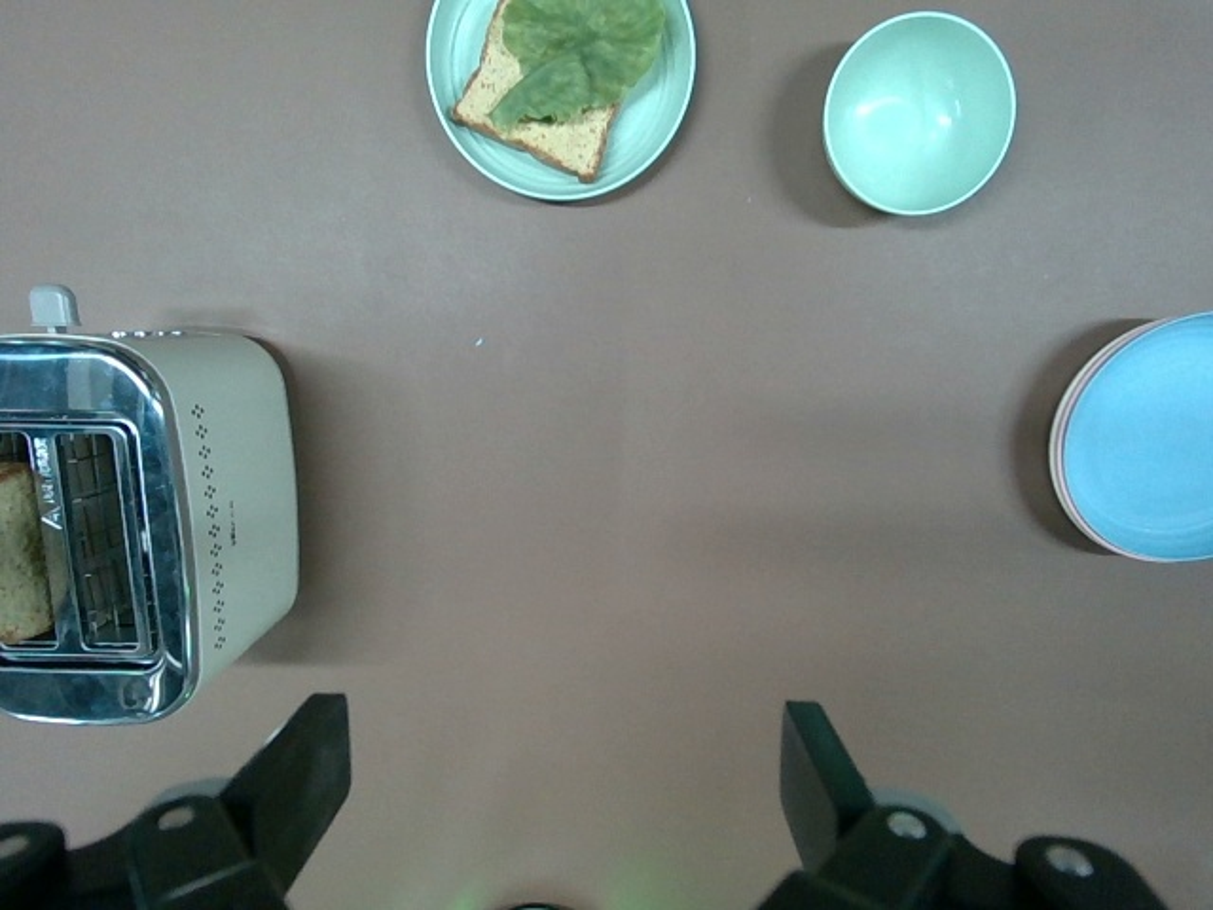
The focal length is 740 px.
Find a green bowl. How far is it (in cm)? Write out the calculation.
Location: (920, 99)
Edges: (825, 112), (1014, 112)
Size in the image = 1014 − 825 = 189 px
Actual size ≈ 13.4 cm
Depth = focal length × actual size ÷ size in the image = 740 × 13.4 ÷ 189 = 52.5 cm
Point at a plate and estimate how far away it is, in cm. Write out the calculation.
Location: (1130, 444)
Edges: (1131, 332), (1131, 556)
Size in the image = 556 − 332 = 224 px
Actual size ≈ 18.0 cm
Depth = focal length × actual size ÷ size in the image = 740 × 18.0 ÷ 224 = 59.5 cm
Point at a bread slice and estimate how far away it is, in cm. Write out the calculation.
Location: (27, 615)
Edges: (26, 465), (26, 639)
Size in the image = 639 − 465 = 174 px
Actual size ≈ 10.9 cm
Depth = focal length × actual size ÷ size in the image = 740 × 10.9 ÷ 174 = 46.4 cm
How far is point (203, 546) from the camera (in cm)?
47.3
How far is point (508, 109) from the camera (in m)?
0.533
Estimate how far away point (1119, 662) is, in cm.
63.9
